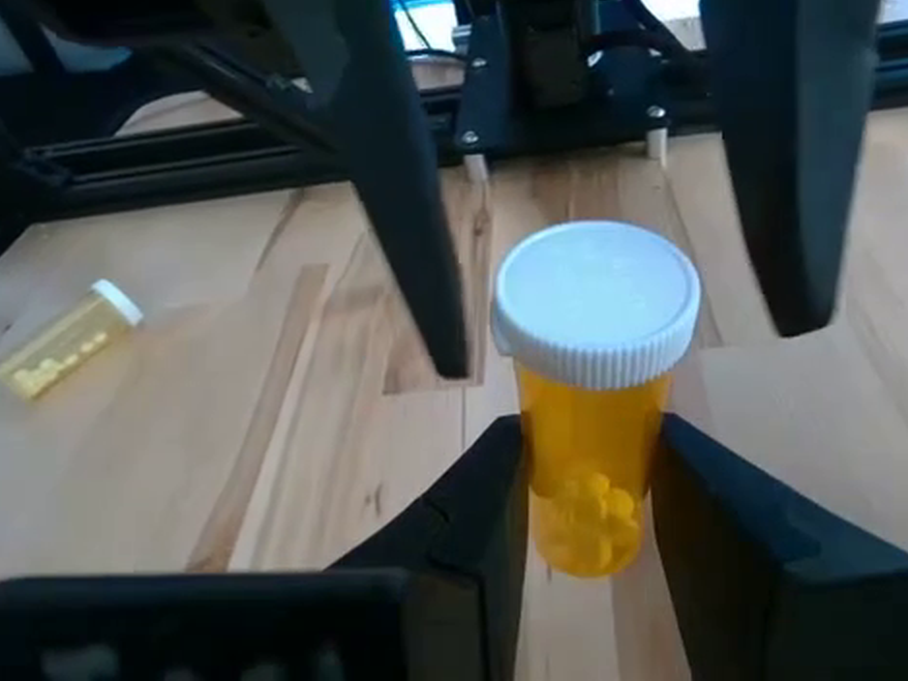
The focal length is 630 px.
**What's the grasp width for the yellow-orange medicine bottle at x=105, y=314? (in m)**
0.024

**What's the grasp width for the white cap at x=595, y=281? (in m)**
0.026

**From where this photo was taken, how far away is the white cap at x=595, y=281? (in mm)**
85

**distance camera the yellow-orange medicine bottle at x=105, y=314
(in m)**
0.307

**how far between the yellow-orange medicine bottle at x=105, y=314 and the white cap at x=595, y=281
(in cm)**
31.2

